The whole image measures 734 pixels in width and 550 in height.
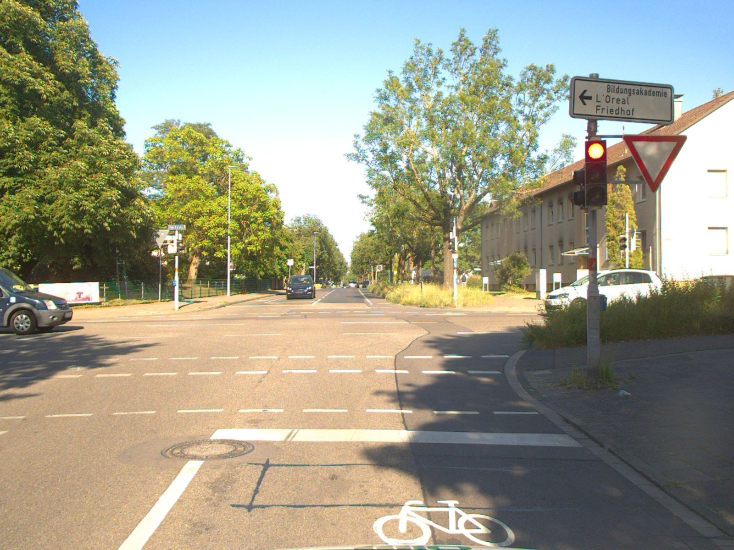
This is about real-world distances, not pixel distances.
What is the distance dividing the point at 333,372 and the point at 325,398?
2137 mm

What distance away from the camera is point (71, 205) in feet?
92.9

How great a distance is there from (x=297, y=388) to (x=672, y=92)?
6.24 metres

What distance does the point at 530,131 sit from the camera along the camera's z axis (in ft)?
123

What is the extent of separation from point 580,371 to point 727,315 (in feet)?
19.5

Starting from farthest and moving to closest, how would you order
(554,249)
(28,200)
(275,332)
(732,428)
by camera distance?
(554,249) > (28,200) > (275,332) > (732,428)

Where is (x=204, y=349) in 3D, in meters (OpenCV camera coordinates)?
(-3.25, 1.43, 14.83)

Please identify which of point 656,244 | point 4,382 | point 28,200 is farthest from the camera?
point 656,244

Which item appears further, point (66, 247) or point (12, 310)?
point (66, 247)

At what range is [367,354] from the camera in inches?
537

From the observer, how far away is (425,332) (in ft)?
62.1

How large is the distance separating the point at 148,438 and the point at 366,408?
95.4 inches

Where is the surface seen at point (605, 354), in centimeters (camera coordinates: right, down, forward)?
(395, 127, 1224)

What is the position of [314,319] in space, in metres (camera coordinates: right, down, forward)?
(-1.72, 1.38, 24.00)

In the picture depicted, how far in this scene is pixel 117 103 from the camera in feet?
116

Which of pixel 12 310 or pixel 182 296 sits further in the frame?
pixel 182 296

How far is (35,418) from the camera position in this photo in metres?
7.98

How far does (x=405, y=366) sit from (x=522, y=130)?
24.7 metres

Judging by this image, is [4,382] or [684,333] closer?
[4,382]

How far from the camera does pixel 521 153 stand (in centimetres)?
3532

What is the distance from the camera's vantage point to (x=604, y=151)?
173ft

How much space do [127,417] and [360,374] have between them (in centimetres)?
390

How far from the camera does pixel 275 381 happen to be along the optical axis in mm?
10196
